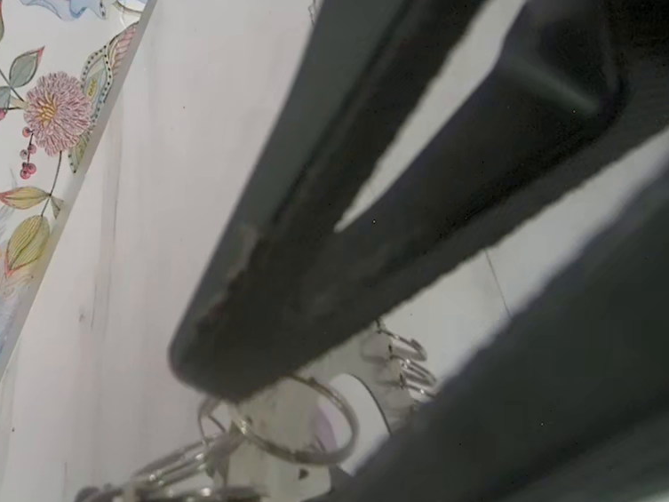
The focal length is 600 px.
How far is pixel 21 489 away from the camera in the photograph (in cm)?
48.5

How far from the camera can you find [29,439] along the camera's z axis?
0.50 metres

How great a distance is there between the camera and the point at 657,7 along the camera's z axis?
8.7 centimetres

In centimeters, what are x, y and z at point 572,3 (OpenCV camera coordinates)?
(2.6, -2.8, 8.2)

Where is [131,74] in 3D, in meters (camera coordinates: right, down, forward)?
(-0.222, -0.185, 0.631)

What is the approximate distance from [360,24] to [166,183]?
0.51 meters

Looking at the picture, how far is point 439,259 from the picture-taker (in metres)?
0.09

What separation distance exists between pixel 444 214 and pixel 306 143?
3.1 cm

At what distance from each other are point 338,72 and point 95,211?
56.8 cm

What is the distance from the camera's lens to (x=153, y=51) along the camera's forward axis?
2.069ft

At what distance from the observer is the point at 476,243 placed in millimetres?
95

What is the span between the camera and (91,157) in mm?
637

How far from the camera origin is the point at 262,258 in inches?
2.64

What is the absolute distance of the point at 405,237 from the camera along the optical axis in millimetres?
86

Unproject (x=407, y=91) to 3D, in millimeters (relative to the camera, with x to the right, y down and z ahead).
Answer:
(6, -15, 64)
